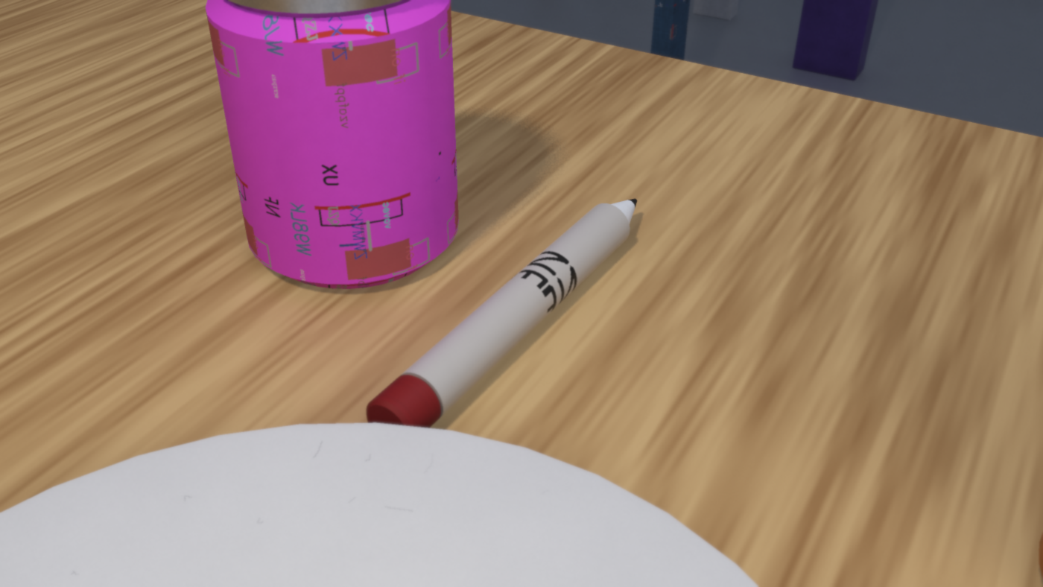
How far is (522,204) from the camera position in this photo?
1.186 ft

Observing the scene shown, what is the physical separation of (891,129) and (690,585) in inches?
10.53

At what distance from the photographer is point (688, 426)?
0.267 m

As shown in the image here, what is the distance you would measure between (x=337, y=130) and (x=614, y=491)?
0.416ft

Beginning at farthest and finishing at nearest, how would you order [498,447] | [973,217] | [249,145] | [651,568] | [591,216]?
1. [973,217]
2. [591,216]
3. [249,145]
4. [498,447]
5. [651,568]

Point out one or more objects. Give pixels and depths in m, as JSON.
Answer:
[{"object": "marker", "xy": [501, 321], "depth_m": 0.281}]

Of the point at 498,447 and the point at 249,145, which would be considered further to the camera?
the point at 249,145

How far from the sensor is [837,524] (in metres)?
0.240

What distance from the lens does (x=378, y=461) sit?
237 millimetres

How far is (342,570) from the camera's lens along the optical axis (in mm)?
219

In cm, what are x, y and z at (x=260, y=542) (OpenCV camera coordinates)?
(-5.8, 5.5, 22.2)

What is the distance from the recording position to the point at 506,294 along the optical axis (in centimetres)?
29.0

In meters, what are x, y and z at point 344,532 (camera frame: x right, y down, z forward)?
(-0.039, 0.053, 0.224)

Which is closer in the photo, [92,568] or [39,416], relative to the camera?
[92,568]

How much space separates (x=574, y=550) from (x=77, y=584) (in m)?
0.105

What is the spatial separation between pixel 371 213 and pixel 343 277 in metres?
0.024

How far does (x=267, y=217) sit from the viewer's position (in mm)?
303

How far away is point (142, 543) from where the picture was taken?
0.220 meters
